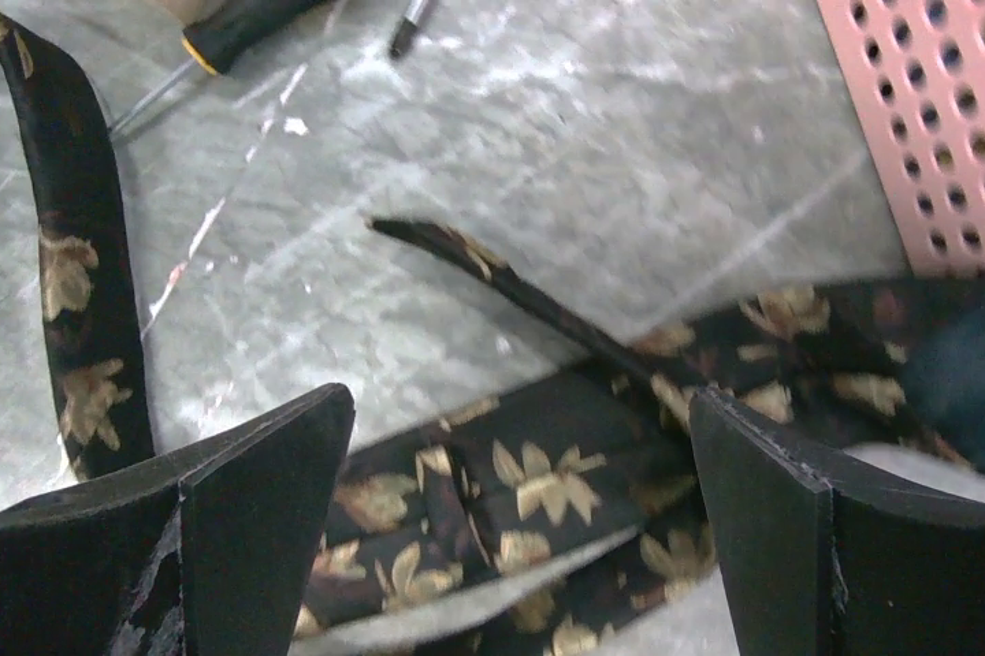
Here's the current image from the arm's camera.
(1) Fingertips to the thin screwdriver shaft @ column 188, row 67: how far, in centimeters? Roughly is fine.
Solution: I'd put it at 18 centimeters.
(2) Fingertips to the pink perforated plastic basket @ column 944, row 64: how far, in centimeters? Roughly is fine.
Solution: I'd put it at 17 centimeters.
